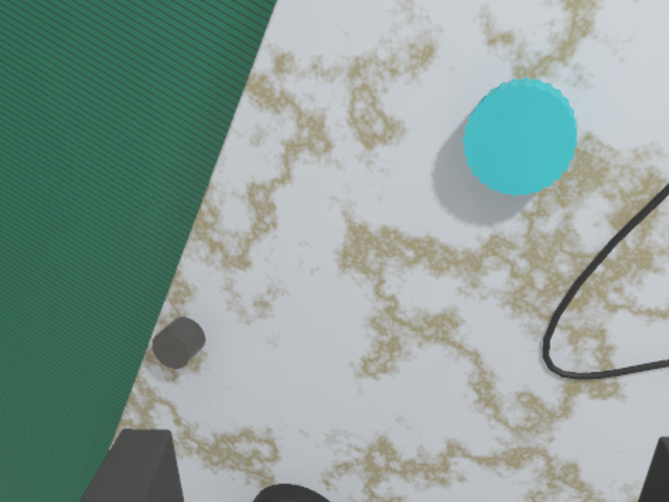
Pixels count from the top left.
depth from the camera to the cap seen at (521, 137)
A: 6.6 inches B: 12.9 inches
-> B
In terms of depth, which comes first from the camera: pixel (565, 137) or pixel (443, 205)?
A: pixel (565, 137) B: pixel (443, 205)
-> A
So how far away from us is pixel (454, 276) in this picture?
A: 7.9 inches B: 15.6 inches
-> B
